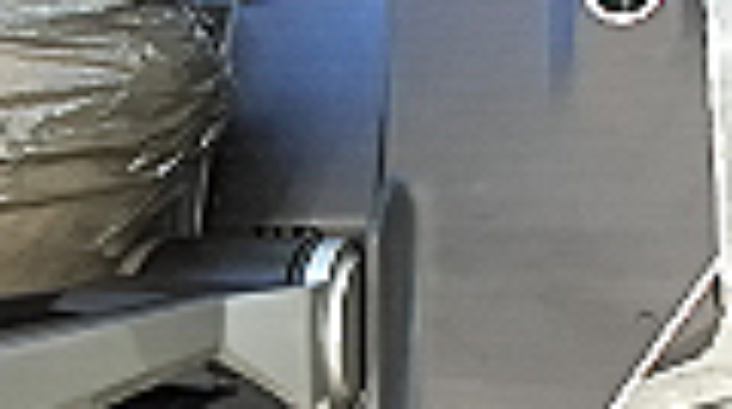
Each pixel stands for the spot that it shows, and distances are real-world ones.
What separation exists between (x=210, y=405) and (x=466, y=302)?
0.203 m

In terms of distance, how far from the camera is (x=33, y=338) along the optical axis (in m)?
0.180

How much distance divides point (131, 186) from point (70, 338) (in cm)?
18.4

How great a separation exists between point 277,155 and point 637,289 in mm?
297

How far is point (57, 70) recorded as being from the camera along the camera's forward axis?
0.318m

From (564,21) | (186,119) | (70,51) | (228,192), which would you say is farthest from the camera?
(228,192)

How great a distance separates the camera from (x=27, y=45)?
31.2 cm

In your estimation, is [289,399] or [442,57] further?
[442,57]

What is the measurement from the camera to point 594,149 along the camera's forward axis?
1.318ft

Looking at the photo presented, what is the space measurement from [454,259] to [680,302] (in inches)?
5.96

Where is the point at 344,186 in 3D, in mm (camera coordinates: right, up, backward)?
(-18, 15, -451)

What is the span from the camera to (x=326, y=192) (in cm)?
45.6

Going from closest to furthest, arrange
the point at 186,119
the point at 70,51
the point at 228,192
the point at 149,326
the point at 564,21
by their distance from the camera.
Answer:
the point at 149,326
the point at 70,51
the point at 186,119
the point at 564,21
the point at 228,192

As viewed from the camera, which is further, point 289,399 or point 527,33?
point 527,33

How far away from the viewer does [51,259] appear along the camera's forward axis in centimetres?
33.6

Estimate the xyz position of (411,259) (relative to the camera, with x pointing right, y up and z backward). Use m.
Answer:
(0.035, -0.042, -0.420)

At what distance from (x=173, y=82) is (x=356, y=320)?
0.203 metres

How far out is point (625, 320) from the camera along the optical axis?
0.384 metres

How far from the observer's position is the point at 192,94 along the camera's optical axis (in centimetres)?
37.3

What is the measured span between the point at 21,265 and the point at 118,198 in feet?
0.225

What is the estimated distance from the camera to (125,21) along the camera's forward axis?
34.4 cm

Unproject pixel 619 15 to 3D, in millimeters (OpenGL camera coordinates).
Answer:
(179, 134, -399)
